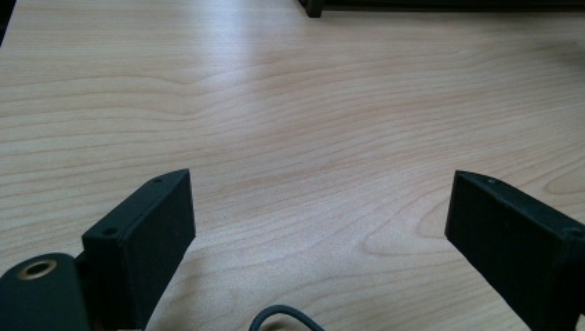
[request] What is the direct line distance between the point at (188, 313) and the point at (14, 211) in cm?
[reply] 7.6
[request] How far into the scene is the point at (14, 211), counting from the camera in cm?
[reply] 11.0
[request] Where along the depth axis is the point at (17, 35), counting from the camera in cm?
[reply] 17.0
[request] Looking at this photo, would you say the point at (188, 313) is nearer to the camera than the point at (249, 62)?
[reply] yes
[request] Say the depth of the point at (360, 123). (Unit: cm)
[reply] 17.2
[request] Using depth, how far is the point at (295, 80) from the point at (249, 62) in cm?
[reply] 3.2
